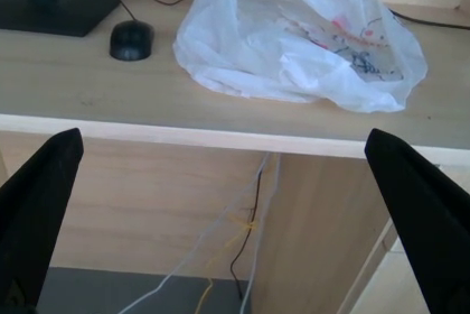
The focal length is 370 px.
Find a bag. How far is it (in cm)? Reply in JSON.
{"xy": [288, 37], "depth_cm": 32.8}
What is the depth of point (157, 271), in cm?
128.5
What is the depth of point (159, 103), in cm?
36.7
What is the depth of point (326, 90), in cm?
33.6
